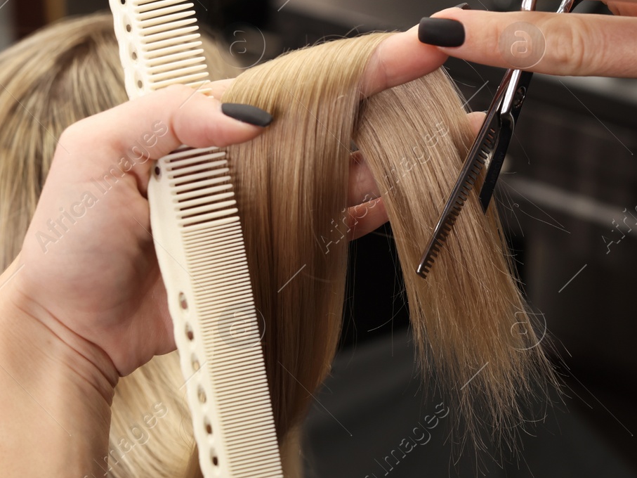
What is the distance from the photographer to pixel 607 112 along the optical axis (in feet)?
4.19

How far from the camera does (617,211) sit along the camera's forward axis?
4.44 ft

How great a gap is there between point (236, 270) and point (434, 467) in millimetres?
733

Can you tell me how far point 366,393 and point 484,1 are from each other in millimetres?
652

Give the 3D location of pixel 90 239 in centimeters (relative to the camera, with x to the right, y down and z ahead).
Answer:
(-16, 0, 65)

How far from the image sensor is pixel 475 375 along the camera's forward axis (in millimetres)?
711

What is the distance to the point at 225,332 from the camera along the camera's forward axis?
64cm

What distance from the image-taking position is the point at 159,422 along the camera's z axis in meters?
0.87

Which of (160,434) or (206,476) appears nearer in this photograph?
(206,476)

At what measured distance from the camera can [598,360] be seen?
2048 millimetres

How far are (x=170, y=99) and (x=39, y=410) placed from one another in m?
0.25

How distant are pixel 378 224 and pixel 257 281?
107mm

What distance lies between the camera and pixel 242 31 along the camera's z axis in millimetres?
2881

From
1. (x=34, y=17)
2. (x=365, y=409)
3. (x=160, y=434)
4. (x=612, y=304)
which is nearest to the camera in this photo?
(x=160, y=434)

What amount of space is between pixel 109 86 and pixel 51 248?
257 millimetres

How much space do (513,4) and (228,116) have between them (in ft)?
3.16

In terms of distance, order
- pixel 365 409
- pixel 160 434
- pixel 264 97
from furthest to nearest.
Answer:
pixel 365 409 > pixel 160 434 > pixel 264 97

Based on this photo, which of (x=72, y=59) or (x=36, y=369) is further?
(x=72, y=59)

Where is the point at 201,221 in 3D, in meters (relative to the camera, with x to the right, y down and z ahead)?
(-0.08, -0.01, 0.63)

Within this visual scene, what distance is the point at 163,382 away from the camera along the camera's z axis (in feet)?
2.91

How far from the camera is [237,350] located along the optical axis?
0.64 metres

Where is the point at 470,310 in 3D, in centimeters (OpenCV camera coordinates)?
(12, 5, 68)
